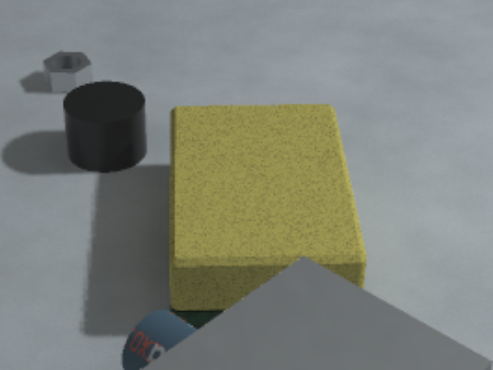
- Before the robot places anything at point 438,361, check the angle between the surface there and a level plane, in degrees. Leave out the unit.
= 0
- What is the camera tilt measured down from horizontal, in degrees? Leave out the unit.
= 35
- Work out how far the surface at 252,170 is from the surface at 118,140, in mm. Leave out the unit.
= 67
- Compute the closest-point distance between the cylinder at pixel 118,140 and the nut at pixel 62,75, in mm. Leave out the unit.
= 33
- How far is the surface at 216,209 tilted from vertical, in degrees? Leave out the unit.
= 90
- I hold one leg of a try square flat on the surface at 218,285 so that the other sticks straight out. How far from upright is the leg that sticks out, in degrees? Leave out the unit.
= 90
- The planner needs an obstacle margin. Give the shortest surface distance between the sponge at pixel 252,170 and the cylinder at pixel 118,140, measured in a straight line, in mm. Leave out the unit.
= 13
